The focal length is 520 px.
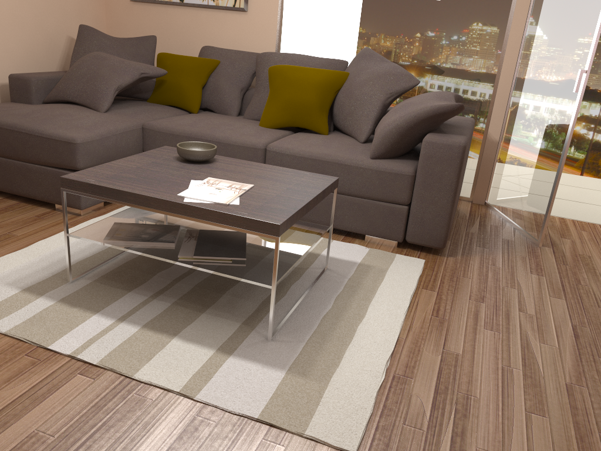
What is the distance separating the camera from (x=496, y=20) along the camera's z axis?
13.6ft

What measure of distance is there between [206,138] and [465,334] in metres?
2.18

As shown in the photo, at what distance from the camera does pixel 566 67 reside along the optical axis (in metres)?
3.53

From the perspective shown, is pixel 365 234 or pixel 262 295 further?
pixel 365 234

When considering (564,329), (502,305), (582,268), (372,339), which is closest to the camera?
(372,339)

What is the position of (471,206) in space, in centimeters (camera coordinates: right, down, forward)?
(148, -17, 451)

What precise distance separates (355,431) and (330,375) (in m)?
0.31

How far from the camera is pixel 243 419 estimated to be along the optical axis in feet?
6.03

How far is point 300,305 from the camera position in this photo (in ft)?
8.58

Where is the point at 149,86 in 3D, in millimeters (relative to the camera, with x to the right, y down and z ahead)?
(-1313, -1211, 4540)

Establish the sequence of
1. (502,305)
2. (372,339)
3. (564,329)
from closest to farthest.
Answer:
(372,339)
(564,329)
(502,305)

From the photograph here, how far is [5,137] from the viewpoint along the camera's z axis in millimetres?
3460

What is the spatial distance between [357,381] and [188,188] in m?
1.15

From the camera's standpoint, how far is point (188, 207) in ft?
7.29

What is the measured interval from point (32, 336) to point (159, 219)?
2.93ft

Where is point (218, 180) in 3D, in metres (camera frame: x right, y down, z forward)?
(-0.40, -0.22, 2.56)

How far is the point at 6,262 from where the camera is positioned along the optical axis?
275 centimetres

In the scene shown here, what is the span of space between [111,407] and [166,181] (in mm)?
1077

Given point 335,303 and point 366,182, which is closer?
point 335,303

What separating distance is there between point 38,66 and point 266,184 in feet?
10.6

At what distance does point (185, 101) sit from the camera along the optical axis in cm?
440

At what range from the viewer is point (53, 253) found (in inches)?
114

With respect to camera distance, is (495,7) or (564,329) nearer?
(564,329)
